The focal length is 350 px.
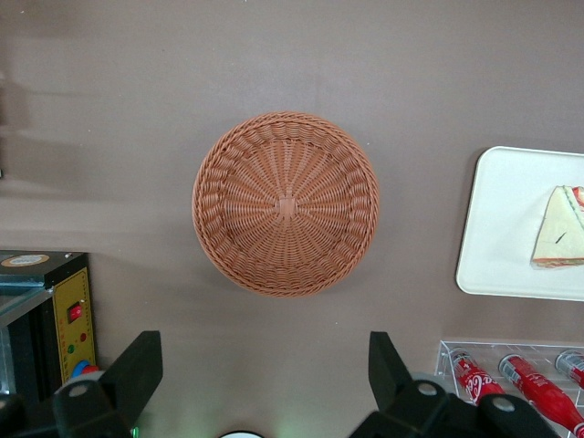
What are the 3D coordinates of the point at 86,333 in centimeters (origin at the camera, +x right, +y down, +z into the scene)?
(-36.1, 19.0, 60.9)

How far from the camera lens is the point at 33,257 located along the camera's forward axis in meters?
0.571

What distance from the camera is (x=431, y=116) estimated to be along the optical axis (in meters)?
0.586

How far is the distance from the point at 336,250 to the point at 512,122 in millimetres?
367

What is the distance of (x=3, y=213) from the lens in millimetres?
594

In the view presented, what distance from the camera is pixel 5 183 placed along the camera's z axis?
1.918 feet

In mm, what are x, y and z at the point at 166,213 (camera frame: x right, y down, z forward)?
(-219, -17, 604)

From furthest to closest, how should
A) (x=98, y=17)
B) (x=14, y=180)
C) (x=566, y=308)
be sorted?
(x=566, y=308), (x=14, y=180), (x=98, y=17)

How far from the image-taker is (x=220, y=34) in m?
0.549

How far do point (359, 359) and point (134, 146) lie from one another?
1.827 feet

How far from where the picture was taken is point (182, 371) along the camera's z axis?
0.667 m

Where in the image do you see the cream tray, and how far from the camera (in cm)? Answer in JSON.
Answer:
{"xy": [506, 219], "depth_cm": 62.3}

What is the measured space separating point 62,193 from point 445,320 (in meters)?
0.718

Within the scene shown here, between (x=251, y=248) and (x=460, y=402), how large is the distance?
516mm

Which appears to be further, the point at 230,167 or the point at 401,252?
the point at 401,252

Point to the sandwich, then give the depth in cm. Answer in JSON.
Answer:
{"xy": [559, 228], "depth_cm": 59.5}

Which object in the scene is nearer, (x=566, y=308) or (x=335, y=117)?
(x=335, y=117)

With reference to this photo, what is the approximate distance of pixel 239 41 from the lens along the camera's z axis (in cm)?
55.2

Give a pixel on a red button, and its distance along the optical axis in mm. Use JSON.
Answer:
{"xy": [72, 314], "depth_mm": 568}

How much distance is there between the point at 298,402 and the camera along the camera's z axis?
69.0 cm

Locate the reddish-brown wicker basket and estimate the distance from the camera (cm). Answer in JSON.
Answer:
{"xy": [285, 203], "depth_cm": 59.6}
